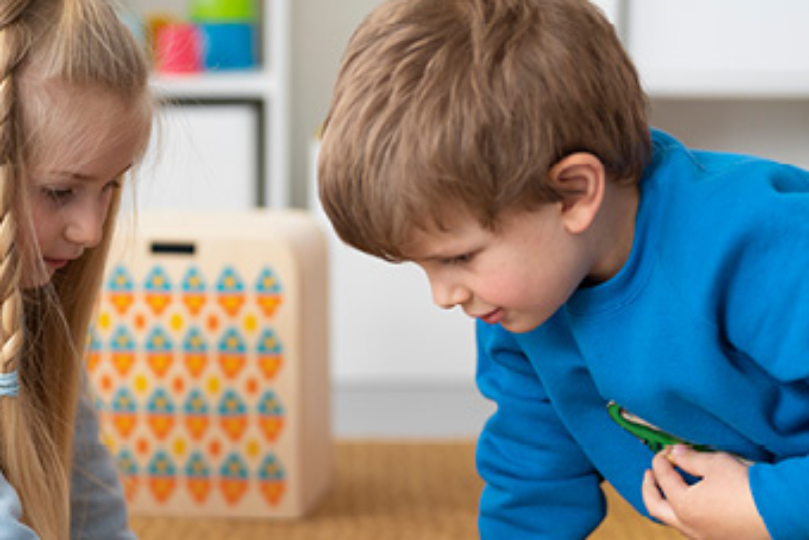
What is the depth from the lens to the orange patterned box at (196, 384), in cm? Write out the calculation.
Edge pixels: (209, 212), (209, 515)
Real span parallel to the image plane ≈ 32.3 cm
Span in the image = 515 - 212 = 303 px
Focal length ≈ 1520 px
Depth = focal length · real span / span in the image = 1520 · 32.3 / 303 = 162.0 cm
